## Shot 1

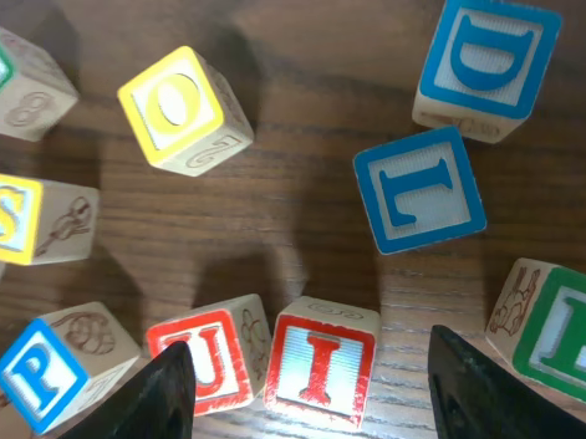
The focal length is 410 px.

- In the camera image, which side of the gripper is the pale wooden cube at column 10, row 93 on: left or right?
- Left.
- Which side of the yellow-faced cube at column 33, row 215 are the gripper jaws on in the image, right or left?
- Right.
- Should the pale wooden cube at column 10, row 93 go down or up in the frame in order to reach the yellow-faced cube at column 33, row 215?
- Down.
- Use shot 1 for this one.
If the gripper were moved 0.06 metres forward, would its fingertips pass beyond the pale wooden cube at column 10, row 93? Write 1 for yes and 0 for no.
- 0
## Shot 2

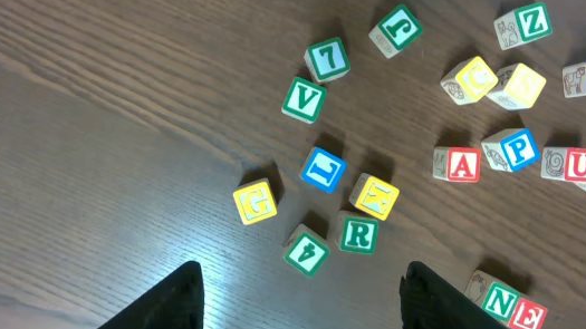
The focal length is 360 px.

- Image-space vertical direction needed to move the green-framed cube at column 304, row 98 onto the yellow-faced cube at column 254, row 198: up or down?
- Down.
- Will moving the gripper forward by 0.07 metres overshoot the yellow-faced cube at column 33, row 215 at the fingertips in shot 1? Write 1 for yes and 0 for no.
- 1
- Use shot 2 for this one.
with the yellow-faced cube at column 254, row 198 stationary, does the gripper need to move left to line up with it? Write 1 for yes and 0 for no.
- 1
